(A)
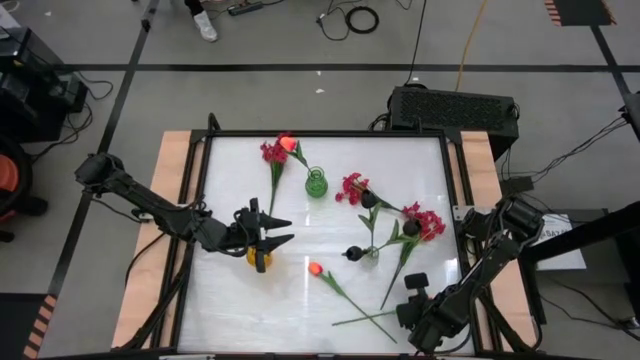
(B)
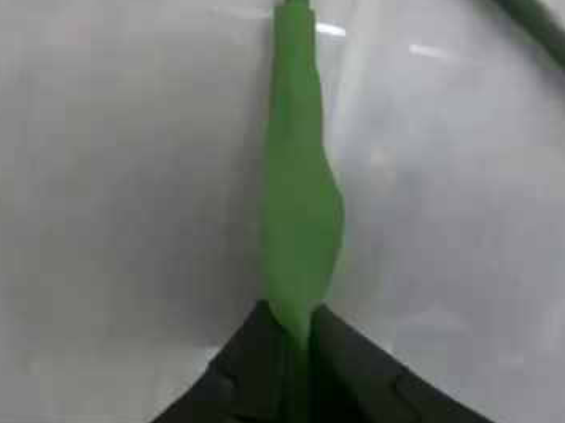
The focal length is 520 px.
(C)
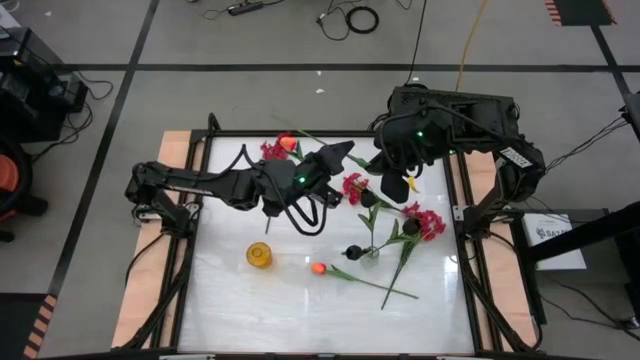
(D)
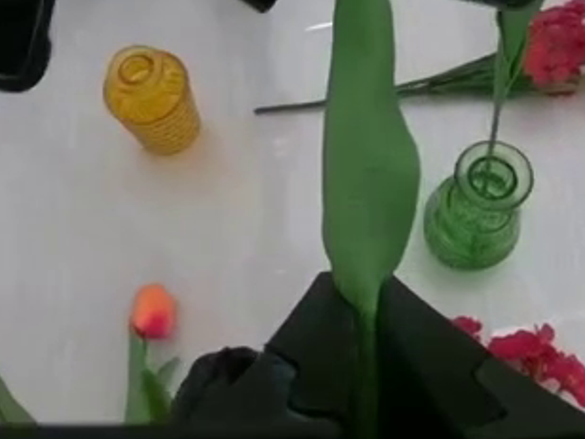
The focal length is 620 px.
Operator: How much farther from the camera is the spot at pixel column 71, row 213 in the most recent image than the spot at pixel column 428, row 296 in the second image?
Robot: 451 mm
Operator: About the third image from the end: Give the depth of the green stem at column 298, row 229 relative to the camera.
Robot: About 93 mm
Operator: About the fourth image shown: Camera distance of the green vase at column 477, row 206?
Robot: About 396 mm
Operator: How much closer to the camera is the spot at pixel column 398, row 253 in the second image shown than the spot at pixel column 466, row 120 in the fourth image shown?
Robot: 447 mm
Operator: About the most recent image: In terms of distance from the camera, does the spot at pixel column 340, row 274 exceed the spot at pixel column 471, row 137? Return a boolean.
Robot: False
